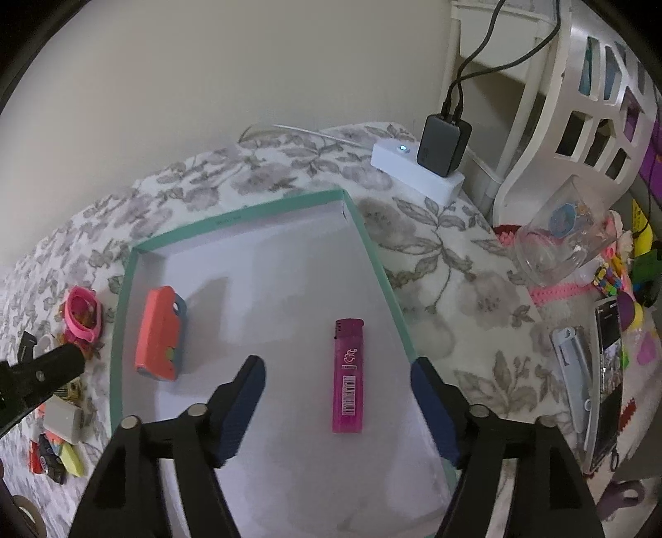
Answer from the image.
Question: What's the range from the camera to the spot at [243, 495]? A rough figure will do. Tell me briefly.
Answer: Somewhere near 124 mm.

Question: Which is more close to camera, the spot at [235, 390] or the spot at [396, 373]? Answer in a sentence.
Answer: That would be the spot at [235, 390].

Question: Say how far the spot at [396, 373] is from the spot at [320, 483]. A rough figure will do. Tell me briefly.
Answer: Best guess: 94 mm.

